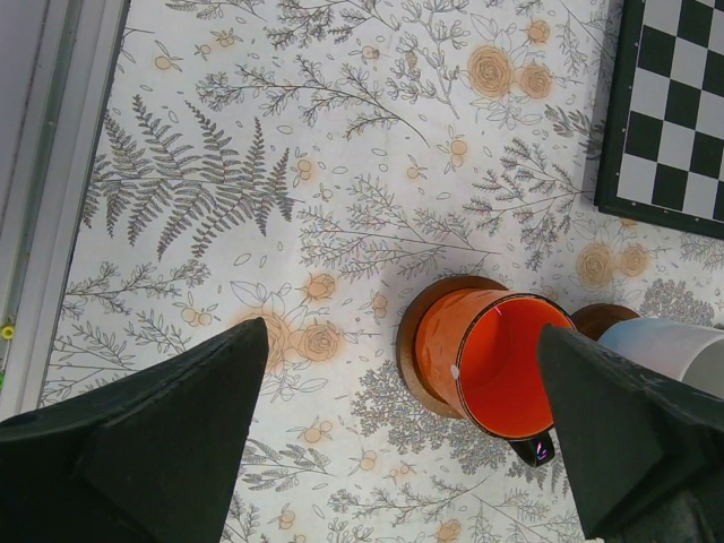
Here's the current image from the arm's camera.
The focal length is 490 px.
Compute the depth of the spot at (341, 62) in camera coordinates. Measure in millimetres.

Around 342mm

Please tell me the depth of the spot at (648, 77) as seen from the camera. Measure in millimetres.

Around 376mm

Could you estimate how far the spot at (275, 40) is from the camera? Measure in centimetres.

Around 33.2cm

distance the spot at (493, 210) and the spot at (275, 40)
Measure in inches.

Around 7.8in

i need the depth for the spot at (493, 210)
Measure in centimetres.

Around 37.3cm

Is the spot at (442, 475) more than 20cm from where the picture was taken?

Yes

